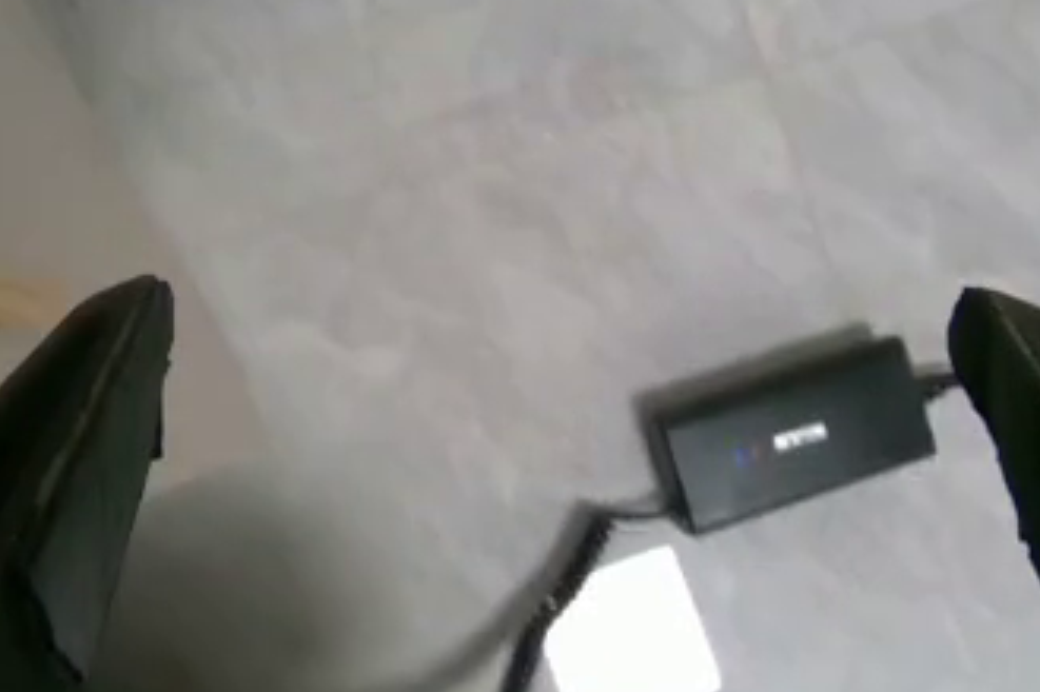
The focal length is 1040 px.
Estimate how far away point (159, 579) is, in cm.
76.8
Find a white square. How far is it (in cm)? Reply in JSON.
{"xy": [627, 643], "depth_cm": 79.2}
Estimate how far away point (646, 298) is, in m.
0.81
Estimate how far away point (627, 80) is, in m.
0.82
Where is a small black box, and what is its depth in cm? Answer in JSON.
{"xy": [766, 434], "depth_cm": 77.9}
